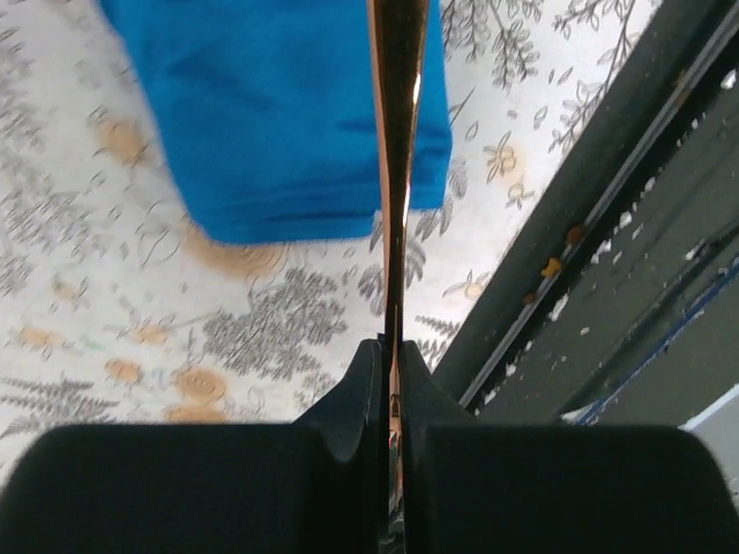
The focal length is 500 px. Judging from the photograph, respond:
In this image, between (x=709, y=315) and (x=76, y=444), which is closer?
(x=76, y=444)

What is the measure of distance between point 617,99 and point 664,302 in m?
0.10

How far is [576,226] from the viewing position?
0.645 ft

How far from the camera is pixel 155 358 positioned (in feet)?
0.86

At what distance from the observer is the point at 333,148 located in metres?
0.16

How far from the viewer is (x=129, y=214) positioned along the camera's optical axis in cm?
20.2

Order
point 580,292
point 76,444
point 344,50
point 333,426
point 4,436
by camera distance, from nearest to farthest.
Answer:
point 76,444 → point 333,426 → point 344,50 → point 580,292 → point 4,436

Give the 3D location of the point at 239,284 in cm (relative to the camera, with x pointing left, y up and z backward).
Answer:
(5.7, -0.3, -22.4)

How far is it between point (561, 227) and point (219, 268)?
0.475ft

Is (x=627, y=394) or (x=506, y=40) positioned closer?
(x=506, y=40)

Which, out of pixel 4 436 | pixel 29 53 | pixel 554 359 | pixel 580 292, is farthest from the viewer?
pixel 4 436

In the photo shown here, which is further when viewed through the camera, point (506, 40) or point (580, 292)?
point (580, 292)

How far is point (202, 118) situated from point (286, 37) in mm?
35

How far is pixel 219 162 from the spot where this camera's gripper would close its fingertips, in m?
0.08

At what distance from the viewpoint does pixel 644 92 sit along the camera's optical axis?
0.16 metres

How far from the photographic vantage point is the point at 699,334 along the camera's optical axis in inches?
8.91

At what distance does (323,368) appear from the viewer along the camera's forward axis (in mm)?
261

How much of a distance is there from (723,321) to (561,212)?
0.343 feet

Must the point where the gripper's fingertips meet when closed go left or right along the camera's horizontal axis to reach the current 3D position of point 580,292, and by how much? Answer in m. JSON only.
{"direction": "right", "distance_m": 0.087}

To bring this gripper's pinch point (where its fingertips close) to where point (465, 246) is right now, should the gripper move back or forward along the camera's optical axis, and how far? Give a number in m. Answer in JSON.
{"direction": "forward", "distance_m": 0.055}

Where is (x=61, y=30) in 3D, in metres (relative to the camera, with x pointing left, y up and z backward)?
(0.094, 0.075, -0.157)

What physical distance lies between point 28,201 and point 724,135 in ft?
0.85

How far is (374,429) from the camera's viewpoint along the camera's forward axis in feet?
0.27

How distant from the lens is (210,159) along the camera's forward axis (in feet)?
0.53

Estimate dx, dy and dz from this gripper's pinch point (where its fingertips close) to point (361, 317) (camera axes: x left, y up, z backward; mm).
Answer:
(11, 1, -85)

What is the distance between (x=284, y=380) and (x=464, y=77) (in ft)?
0.59

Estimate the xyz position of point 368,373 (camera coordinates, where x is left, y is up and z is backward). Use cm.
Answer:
(0.0, -2.1, -11.1)
